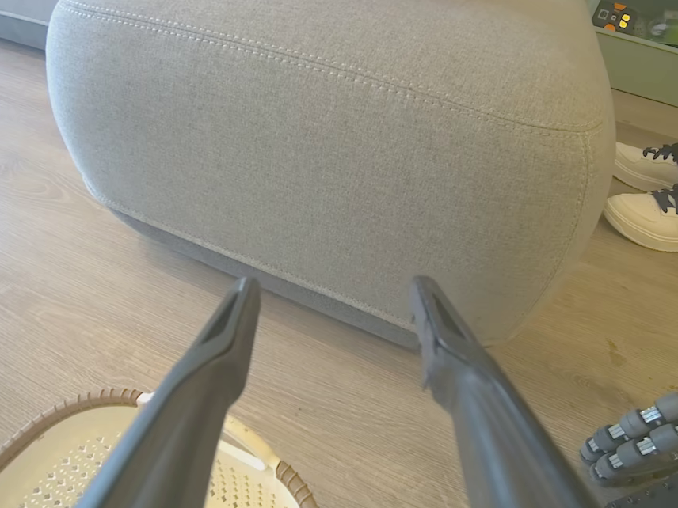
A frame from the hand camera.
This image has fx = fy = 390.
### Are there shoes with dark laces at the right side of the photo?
Yes, there are.

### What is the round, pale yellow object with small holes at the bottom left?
It is a woven-style basket with a brown wrapped rim.

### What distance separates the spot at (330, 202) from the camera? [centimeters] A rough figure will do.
33

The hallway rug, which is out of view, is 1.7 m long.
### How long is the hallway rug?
1.7 m long

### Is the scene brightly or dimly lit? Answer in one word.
Brightly

